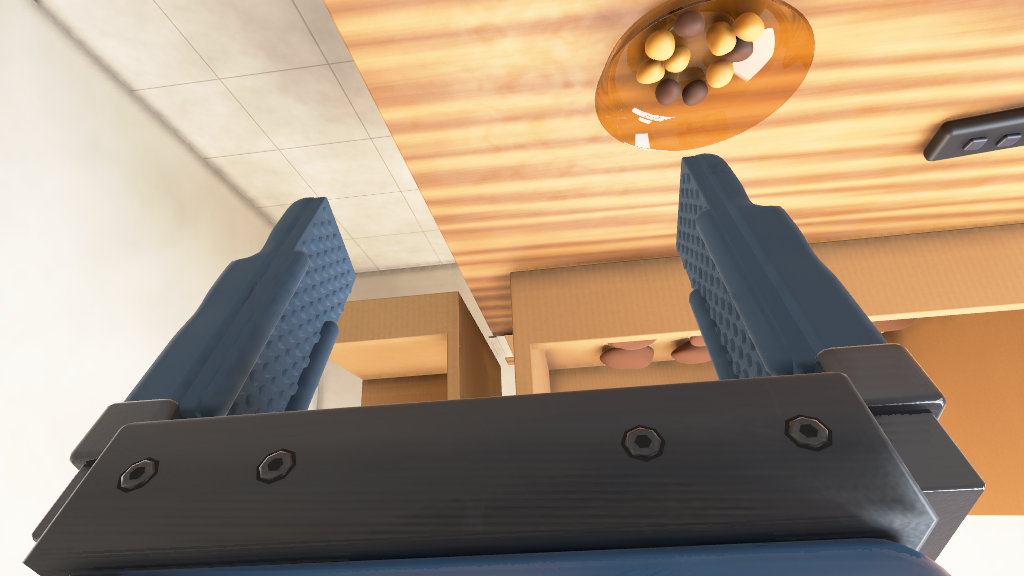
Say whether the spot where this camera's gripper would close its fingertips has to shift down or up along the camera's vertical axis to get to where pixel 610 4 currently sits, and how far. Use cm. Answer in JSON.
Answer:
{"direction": "up", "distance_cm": 21.2}

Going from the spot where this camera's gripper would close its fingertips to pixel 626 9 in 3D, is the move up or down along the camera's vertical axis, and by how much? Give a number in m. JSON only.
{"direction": "up", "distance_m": 0.211}

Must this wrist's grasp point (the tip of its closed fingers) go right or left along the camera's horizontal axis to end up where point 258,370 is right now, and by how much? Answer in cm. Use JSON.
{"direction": "left", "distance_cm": 4.9}

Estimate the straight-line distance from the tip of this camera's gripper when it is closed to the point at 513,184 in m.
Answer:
0.531

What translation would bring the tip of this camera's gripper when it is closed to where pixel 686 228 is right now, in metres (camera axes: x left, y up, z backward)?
(-0.047, -0.003, 0.011)

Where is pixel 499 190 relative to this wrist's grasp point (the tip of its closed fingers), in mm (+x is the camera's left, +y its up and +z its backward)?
(14, 104, -531)

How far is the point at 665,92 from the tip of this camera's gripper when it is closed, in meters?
0.415

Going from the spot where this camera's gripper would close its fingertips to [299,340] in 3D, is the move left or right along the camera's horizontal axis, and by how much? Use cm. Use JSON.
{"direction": "left", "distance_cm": 4.8}

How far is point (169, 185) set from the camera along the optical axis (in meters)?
1.560

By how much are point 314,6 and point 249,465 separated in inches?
55.77

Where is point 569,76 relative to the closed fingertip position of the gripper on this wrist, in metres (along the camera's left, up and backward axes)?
(-0.056, 0.181, -0.359)

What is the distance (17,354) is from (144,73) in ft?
2.478

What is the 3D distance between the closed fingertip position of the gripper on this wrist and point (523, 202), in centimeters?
56.8

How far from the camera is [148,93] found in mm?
1461

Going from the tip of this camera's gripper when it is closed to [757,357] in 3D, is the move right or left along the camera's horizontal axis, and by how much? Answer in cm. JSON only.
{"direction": "right", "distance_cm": 4.5}

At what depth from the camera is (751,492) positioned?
2.14 inches

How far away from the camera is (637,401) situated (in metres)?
0.065

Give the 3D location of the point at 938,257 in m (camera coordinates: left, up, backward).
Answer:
(-0.654, 0.047, -0.831)

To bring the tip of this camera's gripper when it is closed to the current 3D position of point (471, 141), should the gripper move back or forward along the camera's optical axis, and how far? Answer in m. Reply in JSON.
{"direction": "forward", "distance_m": 0.440}

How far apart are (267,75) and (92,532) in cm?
159.8
